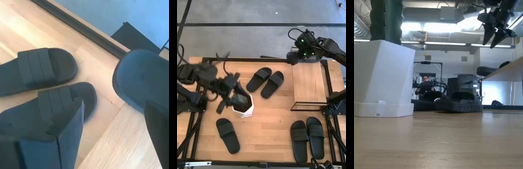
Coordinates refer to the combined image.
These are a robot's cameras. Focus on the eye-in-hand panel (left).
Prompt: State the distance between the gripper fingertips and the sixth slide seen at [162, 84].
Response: Around 4.3 in

